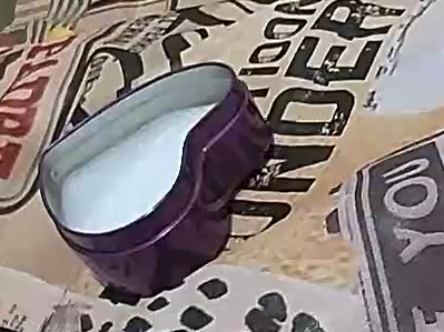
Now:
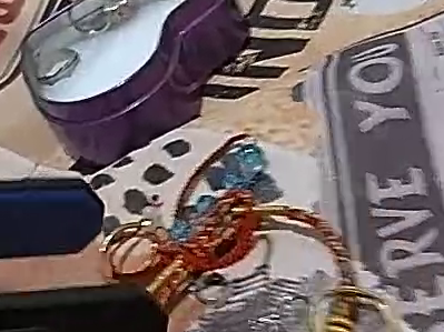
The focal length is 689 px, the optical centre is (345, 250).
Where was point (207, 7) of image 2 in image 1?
[227, 120]
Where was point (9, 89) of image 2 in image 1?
[28, 207]
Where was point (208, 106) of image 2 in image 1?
[238, 227]
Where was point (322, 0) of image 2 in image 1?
[343, 101]
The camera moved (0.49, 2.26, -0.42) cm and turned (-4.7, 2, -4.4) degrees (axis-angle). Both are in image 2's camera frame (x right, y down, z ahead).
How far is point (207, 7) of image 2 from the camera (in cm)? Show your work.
Same point in image 1: (227, 120)
Lens distortion: too large to triangulate
Depth by eye ≈ 26.7 cm
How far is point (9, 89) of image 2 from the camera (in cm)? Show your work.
Same point in image 1: (28, 207)
Lens distortion: too large to triangulate
Depth by eye ≈ 32.1 cm
